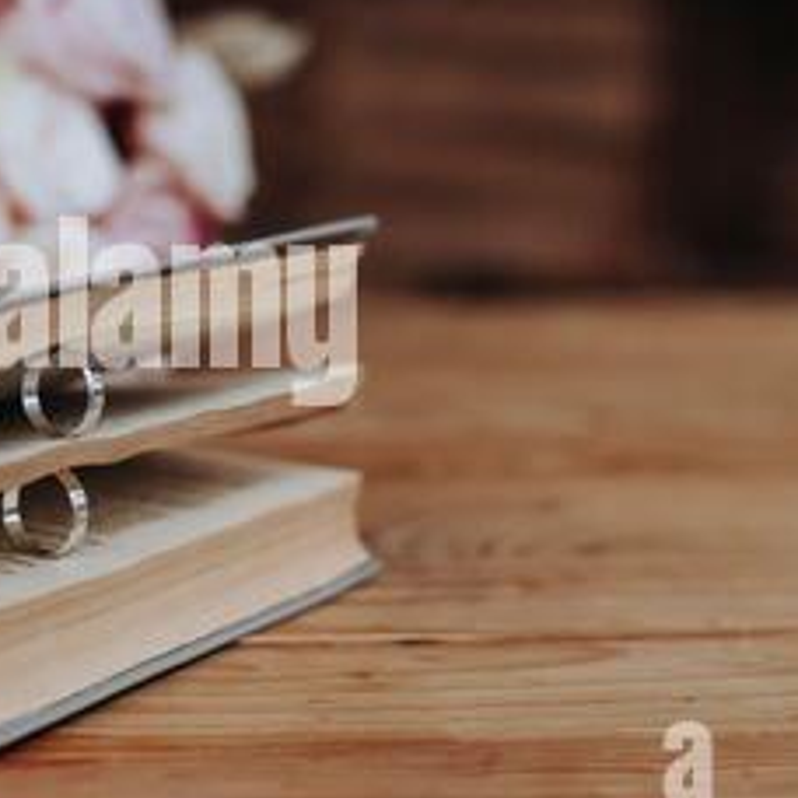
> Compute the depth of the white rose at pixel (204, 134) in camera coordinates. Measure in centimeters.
104.4
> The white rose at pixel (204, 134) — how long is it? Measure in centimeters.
6.0
